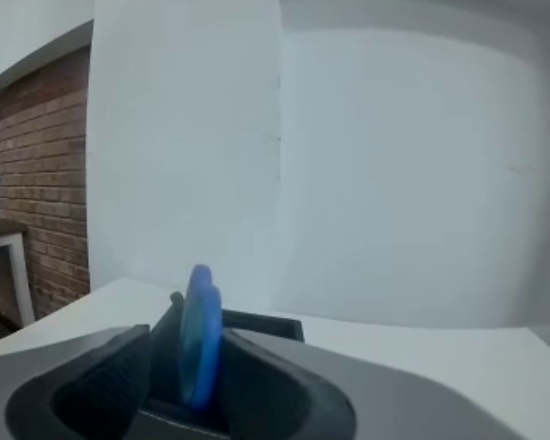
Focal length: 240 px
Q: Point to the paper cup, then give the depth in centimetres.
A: no paper cup visible
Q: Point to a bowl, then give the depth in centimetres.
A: can't see any bowl
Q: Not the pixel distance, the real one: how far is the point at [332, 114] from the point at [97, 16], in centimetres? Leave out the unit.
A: 58.2
